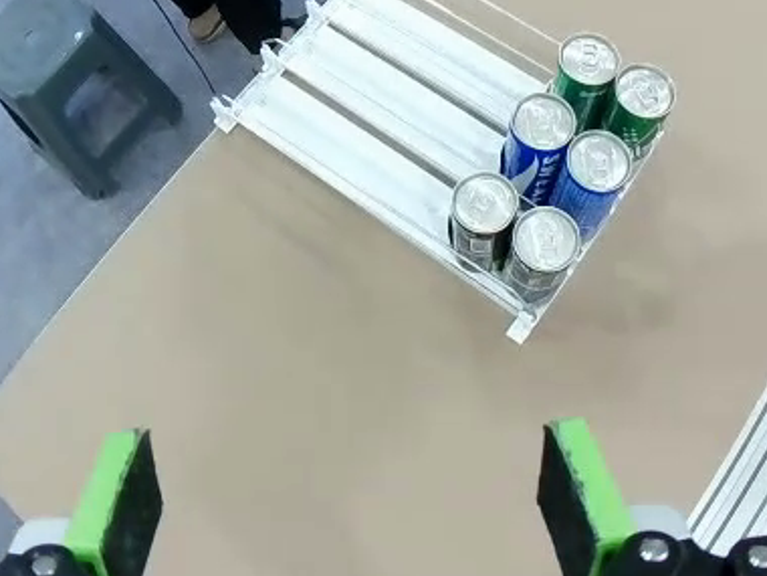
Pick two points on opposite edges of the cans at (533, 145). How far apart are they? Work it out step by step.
Real span ≈ 4.7 cm
Opposite edges: (506, 135), (563, 157)
Span in pixels = √((563 − 506)² + (157 − 135)²) = 61 px
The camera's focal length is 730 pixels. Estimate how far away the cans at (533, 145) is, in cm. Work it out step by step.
Depth = focal length × real span ÷ span in pixels = 730 × 4.7 ÷ 61 = 56.2 cm
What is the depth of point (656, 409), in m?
0.597
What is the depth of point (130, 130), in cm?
172.4
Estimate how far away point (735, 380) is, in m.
0.595
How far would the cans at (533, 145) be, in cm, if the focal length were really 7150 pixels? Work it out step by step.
Depth = focal length × real span ÷ span in pixels = 7150 × 4.7 ÷ 61 = 550.9 cm
